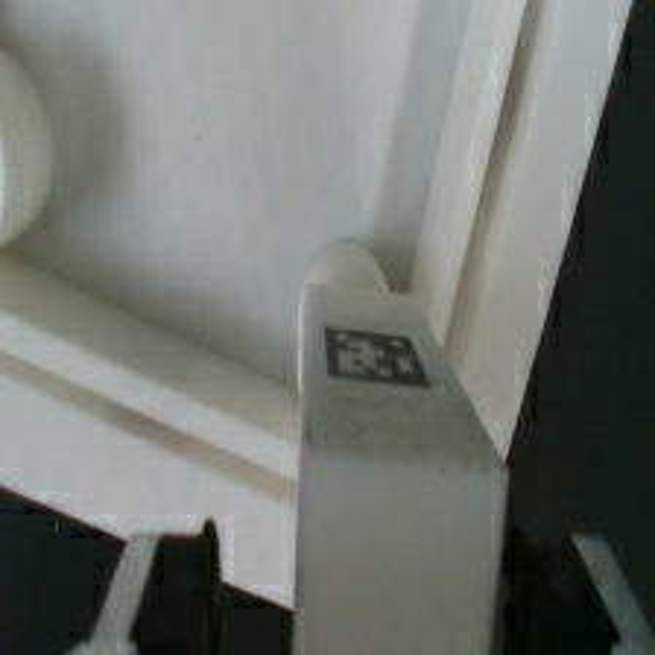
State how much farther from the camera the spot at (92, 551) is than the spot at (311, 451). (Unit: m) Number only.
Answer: 0.104
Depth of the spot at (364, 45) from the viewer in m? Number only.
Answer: 0.147
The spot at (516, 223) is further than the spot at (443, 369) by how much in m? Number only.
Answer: 0.038
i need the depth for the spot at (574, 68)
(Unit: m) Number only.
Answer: 0.126
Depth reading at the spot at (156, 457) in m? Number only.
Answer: 0.137
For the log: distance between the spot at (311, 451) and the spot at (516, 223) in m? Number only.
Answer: 0.090
